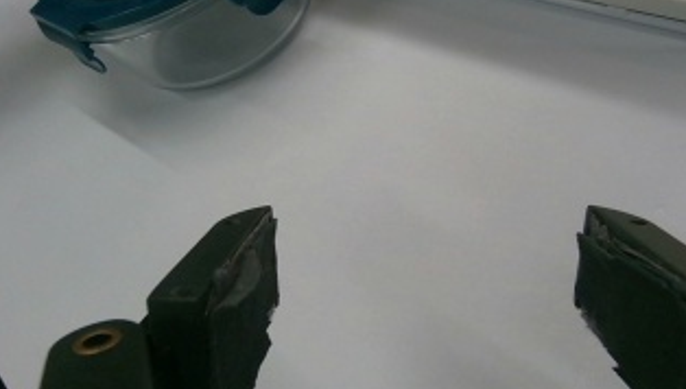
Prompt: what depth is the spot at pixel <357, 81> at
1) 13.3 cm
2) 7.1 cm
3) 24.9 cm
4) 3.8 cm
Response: 3

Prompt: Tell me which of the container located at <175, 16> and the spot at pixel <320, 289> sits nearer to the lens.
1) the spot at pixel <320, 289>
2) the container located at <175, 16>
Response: 1

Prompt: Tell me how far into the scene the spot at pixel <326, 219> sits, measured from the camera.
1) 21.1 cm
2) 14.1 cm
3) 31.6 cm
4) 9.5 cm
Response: 1

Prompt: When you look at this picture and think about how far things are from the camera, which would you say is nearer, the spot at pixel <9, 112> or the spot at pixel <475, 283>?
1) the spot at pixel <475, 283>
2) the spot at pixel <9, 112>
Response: 1

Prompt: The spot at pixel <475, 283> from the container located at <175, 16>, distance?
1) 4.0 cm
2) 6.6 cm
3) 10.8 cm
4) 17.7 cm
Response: 4

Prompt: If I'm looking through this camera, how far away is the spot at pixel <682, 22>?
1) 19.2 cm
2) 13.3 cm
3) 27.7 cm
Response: 1

